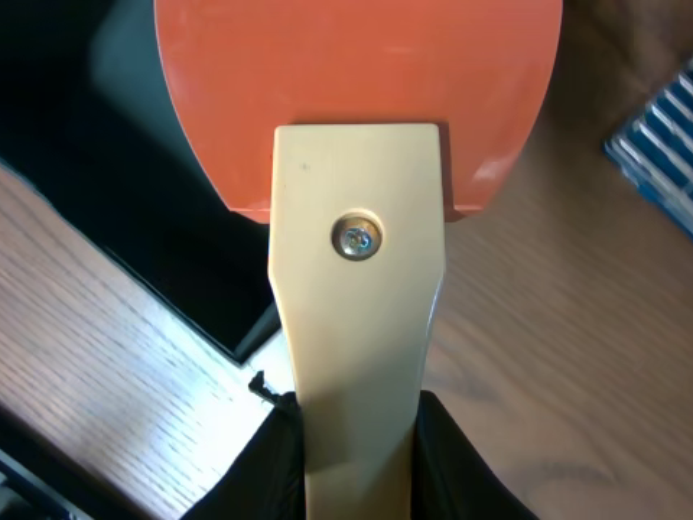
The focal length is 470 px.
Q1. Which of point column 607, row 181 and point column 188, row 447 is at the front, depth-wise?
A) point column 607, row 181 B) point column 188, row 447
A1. A

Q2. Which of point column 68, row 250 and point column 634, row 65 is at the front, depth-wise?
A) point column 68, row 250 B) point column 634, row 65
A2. B

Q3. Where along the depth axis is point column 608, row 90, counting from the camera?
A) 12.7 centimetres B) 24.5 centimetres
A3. B

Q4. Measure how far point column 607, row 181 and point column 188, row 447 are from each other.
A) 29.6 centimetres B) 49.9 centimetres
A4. A

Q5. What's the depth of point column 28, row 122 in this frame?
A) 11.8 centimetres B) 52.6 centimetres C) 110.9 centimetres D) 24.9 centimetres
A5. D

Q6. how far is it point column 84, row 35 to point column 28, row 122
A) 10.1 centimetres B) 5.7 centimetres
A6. B

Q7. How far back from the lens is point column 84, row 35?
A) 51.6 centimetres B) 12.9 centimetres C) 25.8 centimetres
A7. C

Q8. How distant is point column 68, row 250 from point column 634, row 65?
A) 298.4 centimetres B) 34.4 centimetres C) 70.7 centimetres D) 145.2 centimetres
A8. B

